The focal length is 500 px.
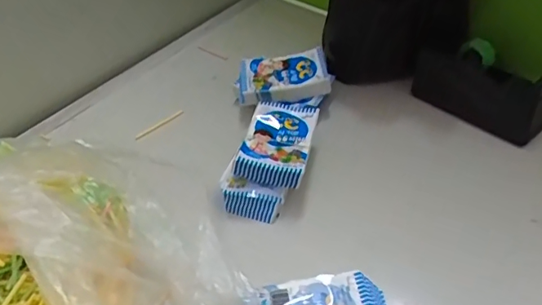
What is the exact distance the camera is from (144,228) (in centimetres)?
44.1

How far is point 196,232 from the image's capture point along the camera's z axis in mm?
429

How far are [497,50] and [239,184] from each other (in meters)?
0.321

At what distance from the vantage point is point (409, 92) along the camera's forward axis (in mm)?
627

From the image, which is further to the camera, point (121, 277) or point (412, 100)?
point (412, 100)

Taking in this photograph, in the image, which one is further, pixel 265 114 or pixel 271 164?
pixel 265 114

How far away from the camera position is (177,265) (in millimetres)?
434

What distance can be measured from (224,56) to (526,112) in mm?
419

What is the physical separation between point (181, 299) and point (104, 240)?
3.23 inches

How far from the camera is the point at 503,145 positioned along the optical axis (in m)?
0.567

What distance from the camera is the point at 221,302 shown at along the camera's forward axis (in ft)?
1.300

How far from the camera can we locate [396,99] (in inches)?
25.20

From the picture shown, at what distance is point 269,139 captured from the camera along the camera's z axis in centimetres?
52.9

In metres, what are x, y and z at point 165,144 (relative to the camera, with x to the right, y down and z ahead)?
(-0.160, -0.012, 0.763)

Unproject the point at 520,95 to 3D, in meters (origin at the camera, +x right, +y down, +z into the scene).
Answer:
(0.275, -0.063, 0.556)

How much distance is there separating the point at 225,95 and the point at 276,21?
279 mm

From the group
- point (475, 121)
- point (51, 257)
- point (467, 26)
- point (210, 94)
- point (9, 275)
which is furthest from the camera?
point (210, 94)

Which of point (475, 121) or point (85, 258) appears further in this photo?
point (475, 121)

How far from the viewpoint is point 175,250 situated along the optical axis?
0.436m

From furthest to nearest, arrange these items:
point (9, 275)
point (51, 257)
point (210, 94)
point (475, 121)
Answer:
point (210, 94)
point (475, 121)
point (9, 275)
point (51, 257)

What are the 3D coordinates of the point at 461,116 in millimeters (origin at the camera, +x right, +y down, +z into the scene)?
(225, -43, 597)

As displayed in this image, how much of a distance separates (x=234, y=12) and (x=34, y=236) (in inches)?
27.12

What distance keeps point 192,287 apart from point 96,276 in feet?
0.257
